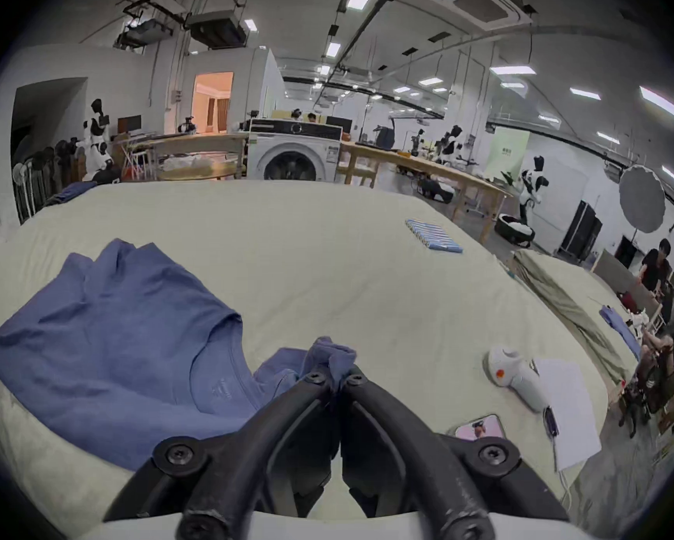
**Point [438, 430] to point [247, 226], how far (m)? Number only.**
0.533

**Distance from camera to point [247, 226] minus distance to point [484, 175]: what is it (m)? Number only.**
-3.528

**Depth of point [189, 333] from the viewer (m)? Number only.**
0.239

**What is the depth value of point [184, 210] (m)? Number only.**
0.525

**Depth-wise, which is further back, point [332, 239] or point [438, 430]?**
point [332, 239]

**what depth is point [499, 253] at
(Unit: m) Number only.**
2.376

